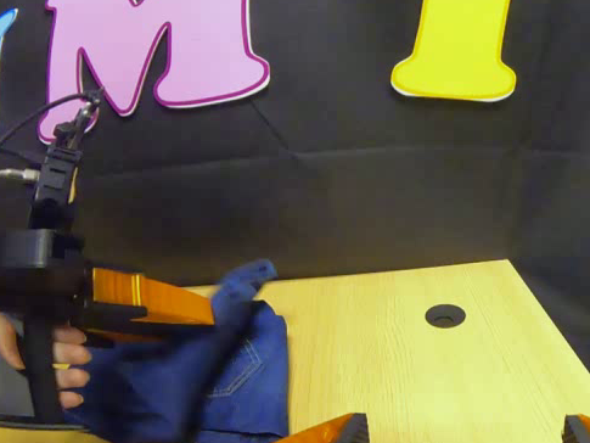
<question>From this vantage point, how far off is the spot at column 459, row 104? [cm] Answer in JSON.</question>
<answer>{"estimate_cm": 43.6}</answer>
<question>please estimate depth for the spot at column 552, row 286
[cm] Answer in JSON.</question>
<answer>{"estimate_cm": 52.6}</answer>
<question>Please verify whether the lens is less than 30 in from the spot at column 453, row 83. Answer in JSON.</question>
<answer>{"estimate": true}</answer>
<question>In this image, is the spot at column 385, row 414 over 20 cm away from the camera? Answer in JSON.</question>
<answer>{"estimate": true}</answer>
